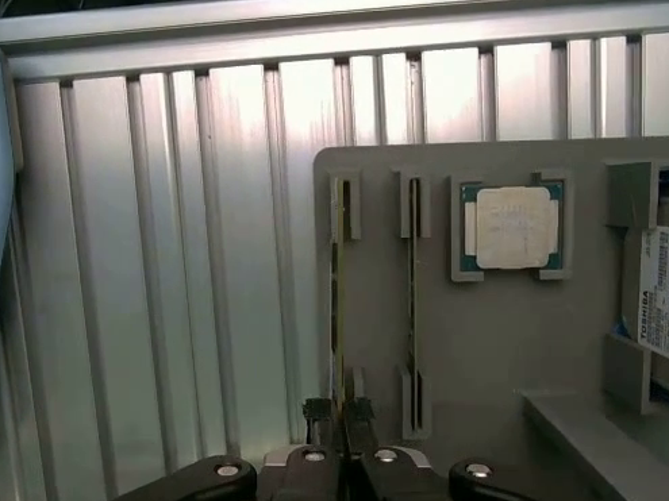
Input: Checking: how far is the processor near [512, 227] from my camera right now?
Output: Somewhere near 28.9 centimeters.
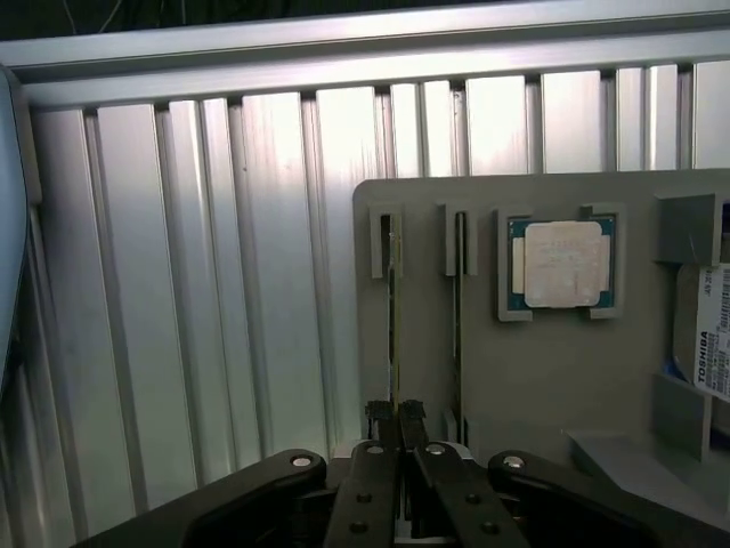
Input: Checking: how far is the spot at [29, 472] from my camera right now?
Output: Somewhere near 26.9 centimeters.
